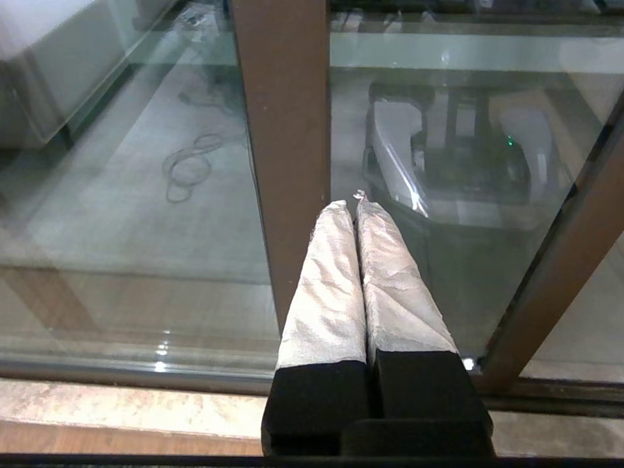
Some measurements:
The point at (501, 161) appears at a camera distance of 56.1 centimeters.
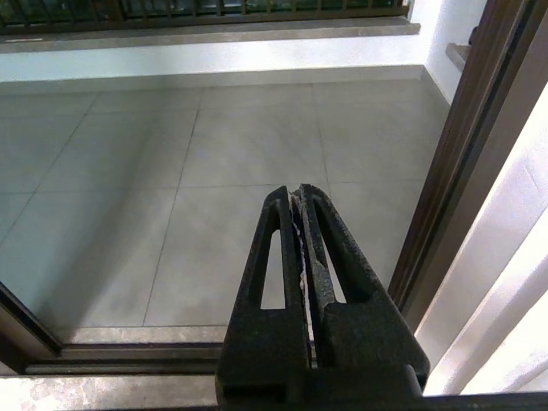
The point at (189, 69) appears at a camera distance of 204.2 centimeters.
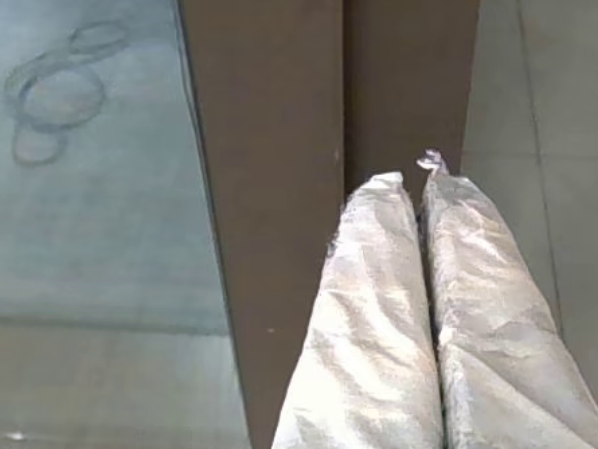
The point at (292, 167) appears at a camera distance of 51.6 centimeters.
